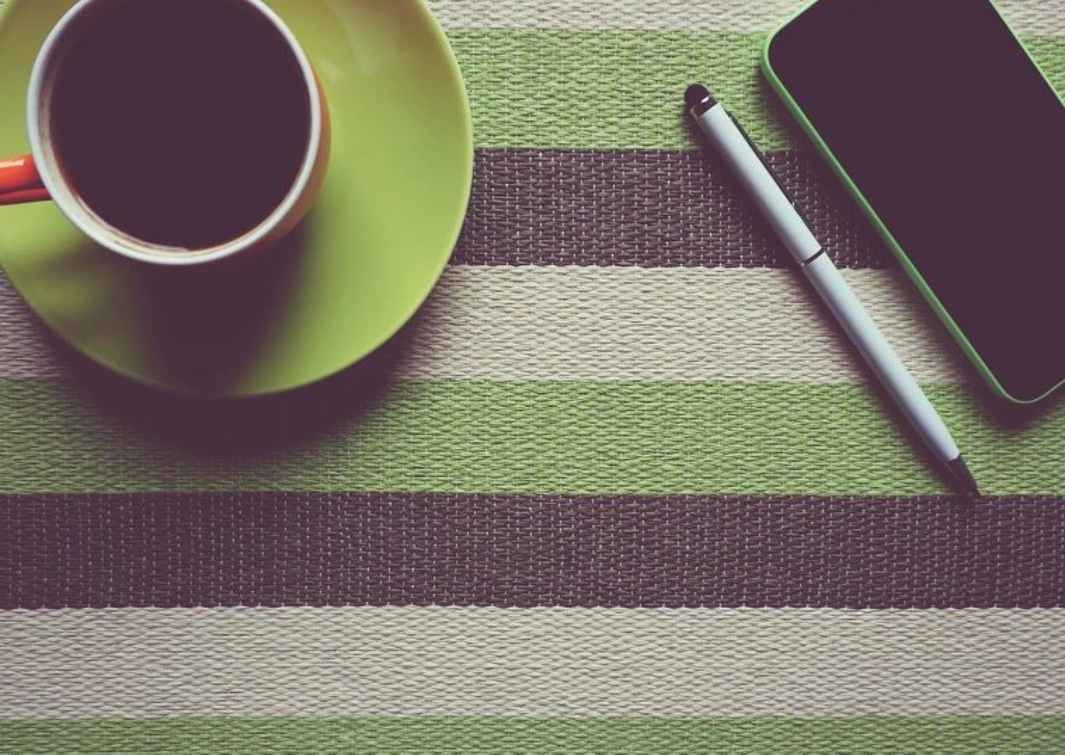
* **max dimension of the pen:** 5 inches
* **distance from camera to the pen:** 13 inches
